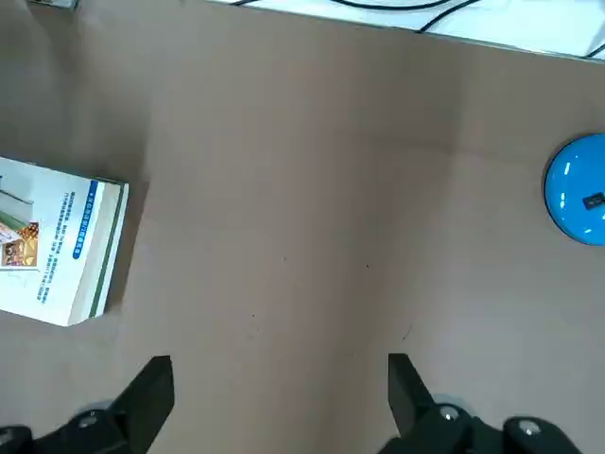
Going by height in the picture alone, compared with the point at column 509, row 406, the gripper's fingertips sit higher.
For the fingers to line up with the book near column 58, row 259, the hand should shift 0.270 meters to the left.
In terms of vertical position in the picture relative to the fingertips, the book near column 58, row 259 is further up.
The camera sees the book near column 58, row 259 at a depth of 0.410 meters.
